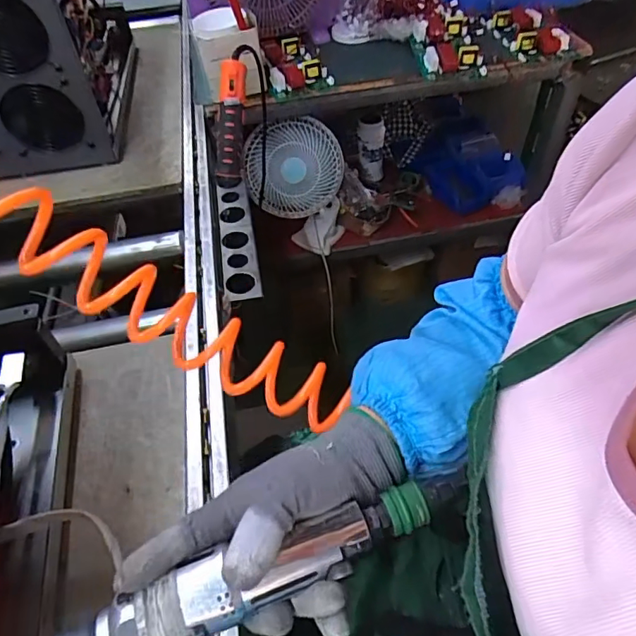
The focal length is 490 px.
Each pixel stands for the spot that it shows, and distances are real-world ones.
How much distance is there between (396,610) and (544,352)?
341mm

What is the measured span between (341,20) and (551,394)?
96.7cm

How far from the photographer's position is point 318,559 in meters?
0.289

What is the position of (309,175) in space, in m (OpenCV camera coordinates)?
(-0.017, -0.293, 0.988)

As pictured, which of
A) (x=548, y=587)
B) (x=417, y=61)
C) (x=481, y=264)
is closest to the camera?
(x=548, y=587)

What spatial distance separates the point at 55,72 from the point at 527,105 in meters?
1.226

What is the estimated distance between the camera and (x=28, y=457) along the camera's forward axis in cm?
51.4

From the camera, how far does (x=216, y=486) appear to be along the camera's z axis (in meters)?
0.477

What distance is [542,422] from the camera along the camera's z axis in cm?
25.8

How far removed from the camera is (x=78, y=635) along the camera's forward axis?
28.0cm

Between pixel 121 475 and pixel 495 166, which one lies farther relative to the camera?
pixel 495 166

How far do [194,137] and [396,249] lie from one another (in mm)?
612

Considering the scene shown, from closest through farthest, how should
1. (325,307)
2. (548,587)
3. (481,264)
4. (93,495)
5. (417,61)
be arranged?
1. (548,587)
2. (481,264)
3. (93,495)
4. (417,61)
5. (325,307)

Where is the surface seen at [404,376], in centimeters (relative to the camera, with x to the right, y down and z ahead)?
(6.0, 3.9, 34.5)

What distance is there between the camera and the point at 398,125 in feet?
4.225

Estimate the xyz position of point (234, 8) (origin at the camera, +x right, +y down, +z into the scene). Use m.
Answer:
(-0.136, -0.505, 0.760)

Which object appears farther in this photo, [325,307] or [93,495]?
[325,307]

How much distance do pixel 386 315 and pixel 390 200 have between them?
15.25 inches

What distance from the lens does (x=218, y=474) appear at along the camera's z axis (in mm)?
480

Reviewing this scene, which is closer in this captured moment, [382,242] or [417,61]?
[417,61]

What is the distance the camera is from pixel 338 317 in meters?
1.380

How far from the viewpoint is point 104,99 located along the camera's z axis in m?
0.809

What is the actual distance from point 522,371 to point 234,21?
74.9 cm
